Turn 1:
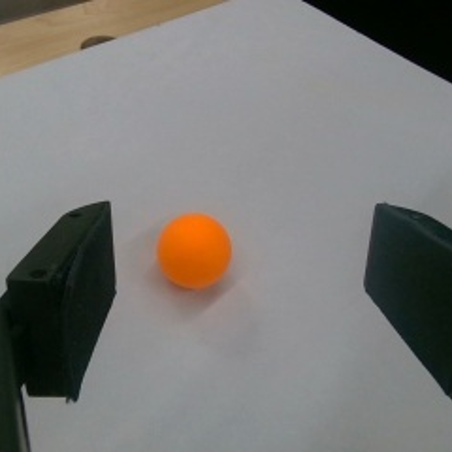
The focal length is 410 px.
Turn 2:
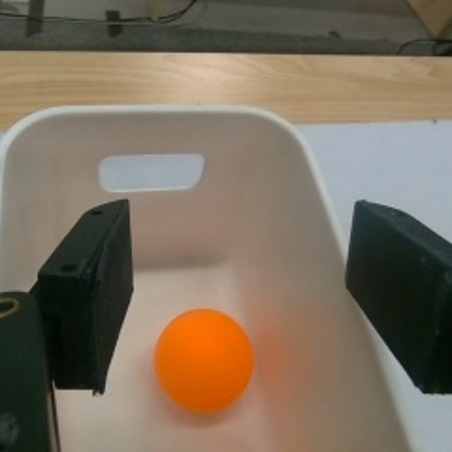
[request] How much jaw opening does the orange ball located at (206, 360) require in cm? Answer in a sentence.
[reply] For the orange ball located at (206, 360), the width is 4.1 cm.
